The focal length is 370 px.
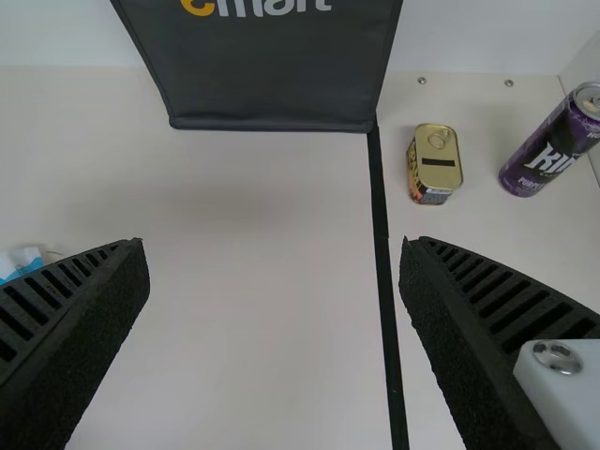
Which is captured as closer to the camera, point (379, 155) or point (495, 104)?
point (379, 155)

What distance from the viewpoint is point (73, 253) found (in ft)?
1.511

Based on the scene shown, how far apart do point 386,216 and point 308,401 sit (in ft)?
0.807

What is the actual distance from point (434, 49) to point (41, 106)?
614 mm

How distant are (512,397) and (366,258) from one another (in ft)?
1.329

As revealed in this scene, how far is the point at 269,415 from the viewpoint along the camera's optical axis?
1.266 feet

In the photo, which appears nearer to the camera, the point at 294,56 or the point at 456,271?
the point at 456,271

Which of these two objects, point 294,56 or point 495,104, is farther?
point 495,104

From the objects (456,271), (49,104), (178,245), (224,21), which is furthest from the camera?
(49,104)

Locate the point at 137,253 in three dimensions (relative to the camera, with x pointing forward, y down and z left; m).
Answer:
(0.106, 0.008, 0.047)

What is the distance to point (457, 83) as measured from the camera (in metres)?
0.594

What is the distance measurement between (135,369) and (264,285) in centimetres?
16.9

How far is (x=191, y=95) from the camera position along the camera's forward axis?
1.611ft

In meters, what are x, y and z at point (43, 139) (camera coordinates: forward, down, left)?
(0.533, -0.125, 0.376)

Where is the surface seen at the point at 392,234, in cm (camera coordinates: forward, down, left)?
(47.7, 1.3, -11.8)

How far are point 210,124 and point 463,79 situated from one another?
0.414 metres

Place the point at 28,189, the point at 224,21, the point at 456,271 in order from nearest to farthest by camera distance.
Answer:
the point at 456,271
the point at 224,21
the point at 28,189

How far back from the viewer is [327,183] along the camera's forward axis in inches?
19.98

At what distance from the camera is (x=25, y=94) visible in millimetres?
569

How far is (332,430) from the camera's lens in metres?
0.381

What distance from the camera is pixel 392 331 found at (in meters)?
0.425

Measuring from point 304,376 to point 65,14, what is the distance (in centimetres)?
58.9

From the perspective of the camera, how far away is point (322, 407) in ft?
1.280
